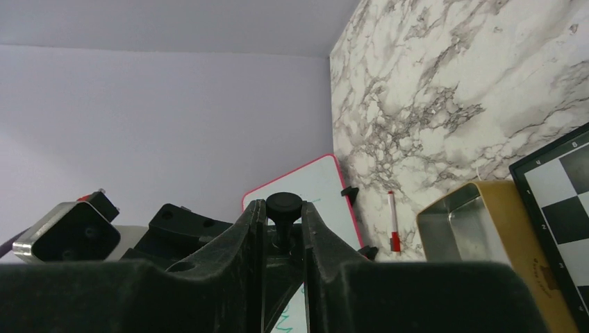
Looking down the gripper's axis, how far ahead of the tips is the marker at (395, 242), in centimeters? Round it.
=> 15 cm
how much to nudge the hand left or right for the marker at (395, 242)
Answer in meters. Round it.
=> right: 0.18 m
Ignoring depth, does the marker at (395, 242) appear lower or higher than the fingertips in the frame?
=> lower
